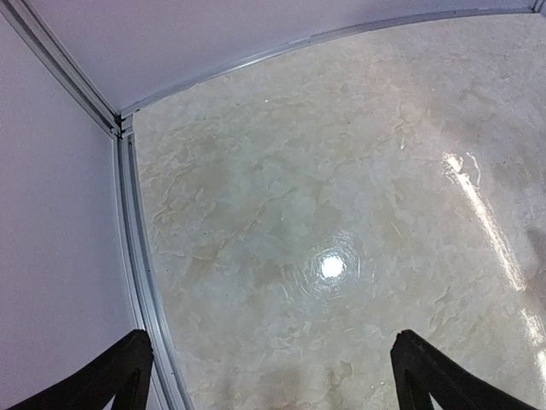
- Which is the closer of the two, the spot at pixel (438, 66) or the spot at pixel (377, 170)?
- the spot at pixel (377, 170)
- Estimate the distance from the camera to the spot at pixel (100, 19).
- approx. 0.317 m
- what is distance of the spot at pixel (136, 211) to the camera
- approx. 0.389 m
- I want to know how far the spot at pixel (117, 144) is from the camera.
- approx. 0.473 m
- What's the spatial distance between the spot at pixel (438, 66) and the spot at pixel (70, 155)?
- approx. 0.600 m
